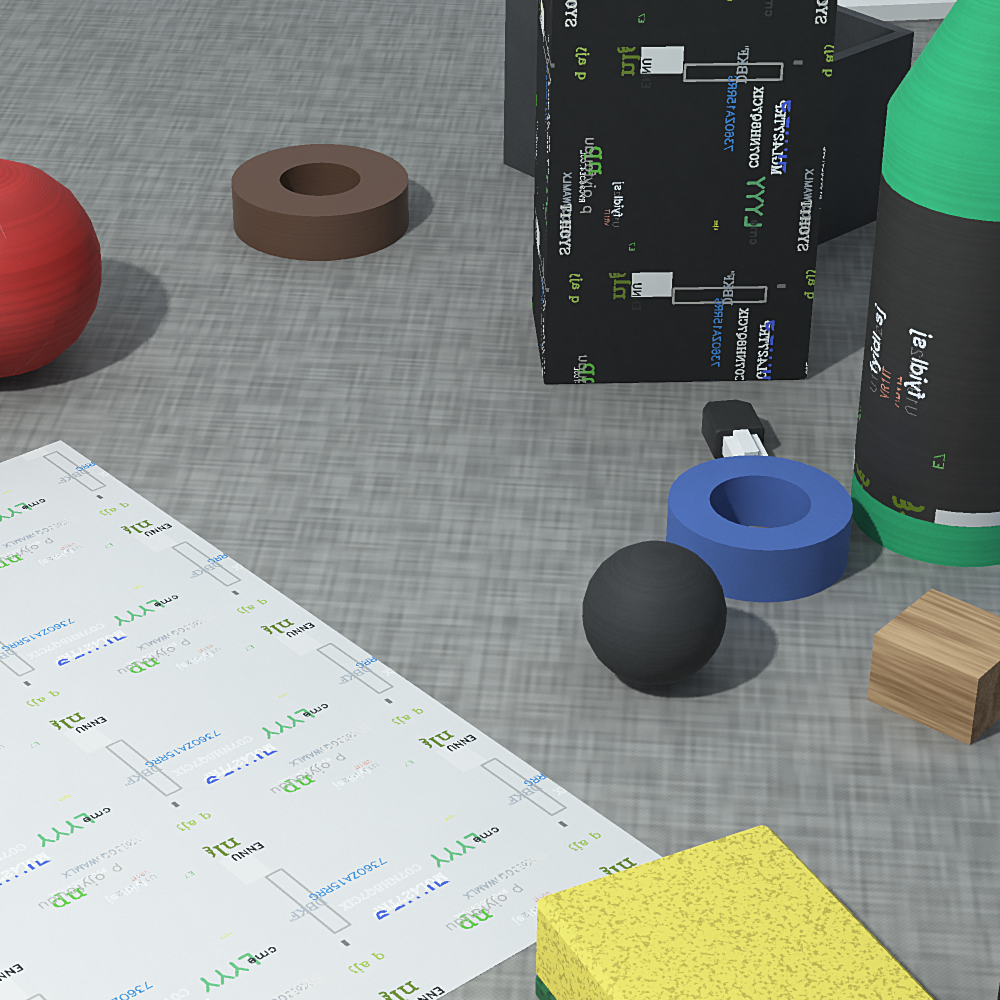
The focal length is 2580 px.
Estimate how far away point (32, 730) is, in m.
0.736
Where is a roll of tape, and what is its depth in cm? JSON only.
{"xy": [773, 502], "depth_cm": 83.0}
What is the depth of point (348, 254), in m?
1.002
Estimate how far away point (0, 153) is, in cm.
108.6
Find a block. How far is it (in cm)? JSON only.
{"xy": [940, 666], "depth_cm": 73.1}
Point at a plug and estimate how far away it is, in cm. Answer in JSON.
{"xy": [732, 429], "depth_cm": 86.7}
